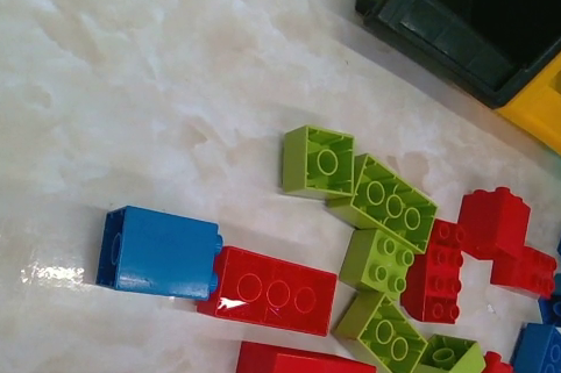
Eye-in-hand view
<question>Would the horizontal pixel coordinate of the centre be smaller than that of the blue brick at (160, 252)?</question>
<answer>No</answer>
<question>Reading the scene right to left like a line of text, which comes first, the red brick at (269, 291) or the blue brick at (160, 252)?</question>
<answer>The red brick</answer>
